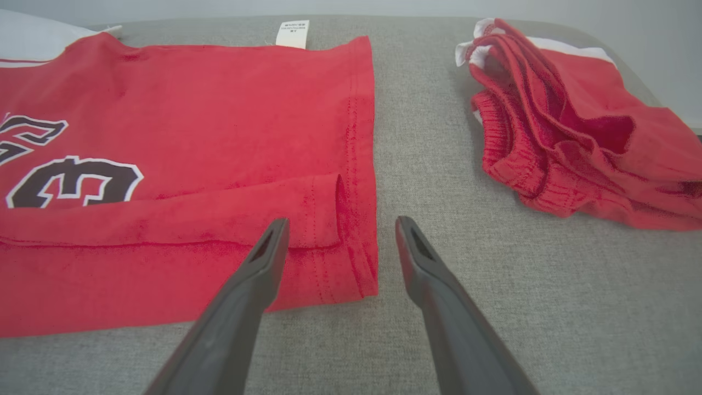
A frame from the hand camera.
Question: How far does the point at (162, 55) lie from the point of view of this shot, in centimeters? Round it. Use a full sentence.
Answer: Relative to the camera, the point at (162, 55) sits at a depth of 23 cm.

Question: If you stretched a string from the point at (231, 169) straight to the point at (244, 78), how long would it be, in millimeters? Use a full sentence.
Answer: The point at (231, 169) and the point at (244, 78) are 92 mm apart.

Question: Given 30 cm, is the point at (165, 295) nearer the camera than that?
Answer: yes

